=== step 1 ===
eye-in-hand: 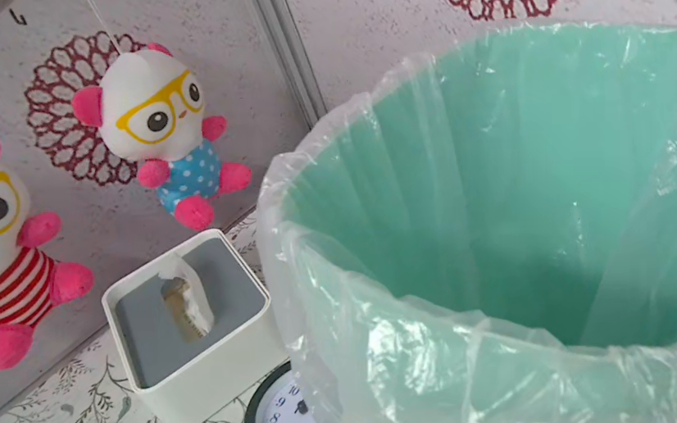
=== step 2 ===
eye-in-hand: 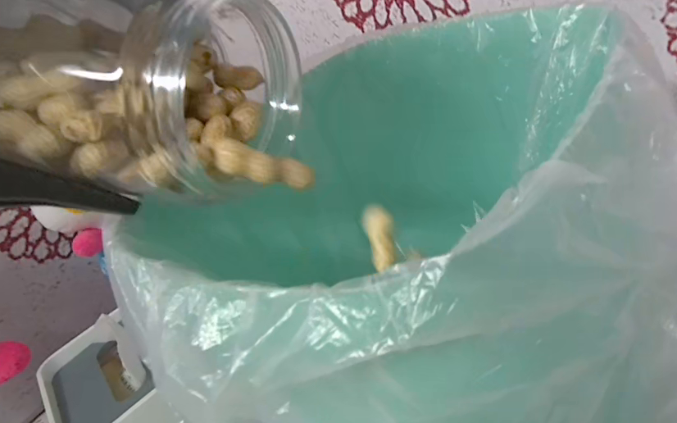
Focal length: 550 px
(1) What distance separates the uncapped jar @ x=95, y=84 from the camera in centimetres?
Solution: 21.1 centimeters
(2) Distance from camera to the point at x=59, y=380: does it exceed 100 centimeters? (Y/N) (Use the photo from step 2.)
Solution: N
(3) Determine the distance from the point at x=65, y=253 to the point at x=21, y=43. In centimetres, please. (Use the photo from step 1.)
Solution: 22.4 centimeters
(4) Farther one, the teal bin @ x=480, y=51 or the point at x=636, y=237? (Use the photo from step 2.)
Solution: the teal bin @ x=480, y=51
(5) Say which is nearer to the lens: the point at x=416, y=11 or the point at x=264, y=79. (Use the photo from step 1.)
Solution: the point at x=416, y=11
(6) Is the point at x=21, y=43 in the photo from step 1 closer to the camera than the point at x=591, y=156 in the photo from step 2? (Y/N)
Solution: N
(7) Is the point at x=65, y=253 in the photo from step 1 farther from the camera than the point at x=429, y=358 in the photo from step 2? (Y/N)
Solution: Y
